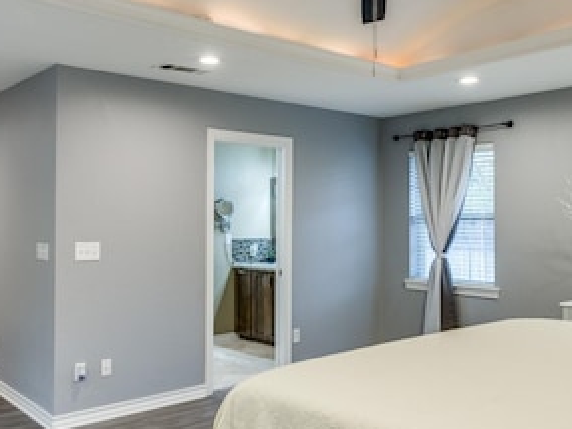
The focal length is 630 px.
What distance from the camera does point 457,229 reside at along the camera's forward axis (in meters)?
5.37

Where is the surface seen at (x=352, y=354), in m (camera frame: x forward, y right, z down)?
(2.54, 0.27, 0.56)

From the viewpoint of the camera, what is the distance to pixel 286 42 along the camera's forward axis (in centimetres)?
390

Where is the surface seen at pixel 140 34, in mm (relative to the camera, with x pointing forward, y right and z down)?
(3419, -803, -991)

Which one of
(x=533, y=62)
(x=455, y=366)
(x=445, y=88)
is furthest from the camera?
(x=445, y=88)

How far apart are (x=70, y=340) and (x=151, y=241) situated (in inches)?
34.2

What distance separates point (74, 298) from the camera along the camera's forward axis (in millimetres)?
4133

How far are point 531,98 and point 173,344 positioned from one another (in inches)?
132

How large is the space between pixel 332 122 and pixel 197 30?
8.01 ft

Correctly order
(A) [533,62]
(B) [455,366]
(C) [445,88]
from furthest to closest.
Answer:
(C) [445,88], (A) [533,62], (B) [455,366]

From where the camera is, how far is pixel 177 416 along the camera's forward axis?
14.2 ft

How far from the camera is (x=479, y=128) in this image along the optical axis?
523 cm

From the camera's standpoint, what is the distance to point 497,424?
65.8 inches

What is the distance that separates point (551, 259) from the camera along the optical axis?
187 inches

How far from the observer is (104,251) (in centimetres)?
428

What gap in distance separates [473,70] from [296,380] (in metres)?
2.83

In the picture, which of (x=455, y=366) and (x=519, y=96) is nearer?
(x=455, y=366)

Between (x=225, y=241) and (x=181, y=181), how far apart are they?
2.54 meters

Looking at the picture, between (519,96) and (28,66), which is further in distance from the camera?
(519,96)

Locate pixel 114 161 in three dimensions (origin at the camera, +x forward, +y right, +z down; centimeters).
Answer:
(432, -119, -37)

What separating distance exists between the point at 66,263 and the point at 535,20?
11.0ft

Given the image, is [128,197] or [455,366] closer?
[455,366]

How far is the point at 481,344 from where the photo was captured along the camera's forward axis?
2.74m
